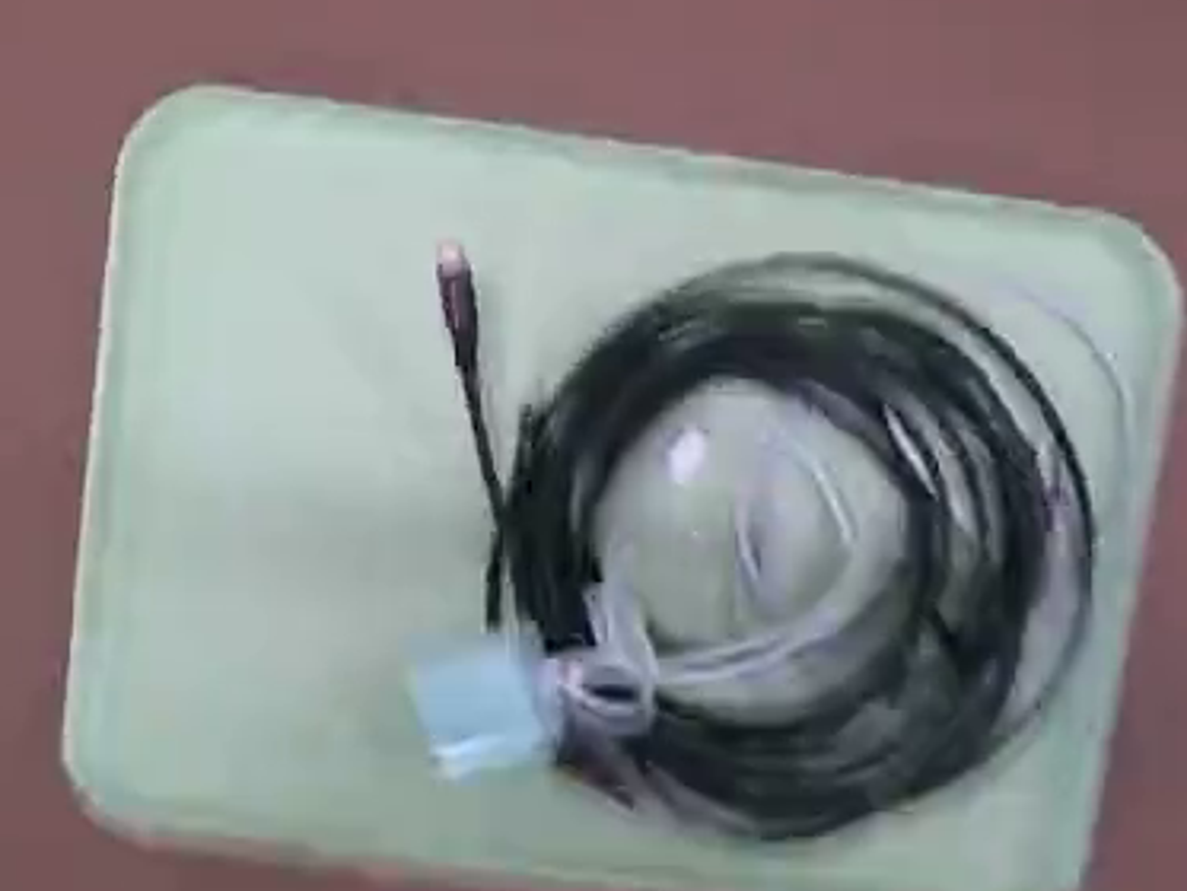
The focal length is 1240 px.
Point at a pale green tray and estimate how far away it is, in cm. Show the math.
Location: (281, 533)
Edge pixels: (90, 449), (1133, 592)
Size in the image = √((1133 - 90)² + (592 - 449)²) = 1053 px
True size ≈ 38.4 cm
Depth = focal length · true size / size in the image = 1240 · 38.4 / 1053 = 45.2 cm
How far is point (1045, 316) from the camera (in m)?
0.445
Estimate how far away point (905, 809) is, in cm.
46.1
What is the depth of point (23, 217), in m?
0.435
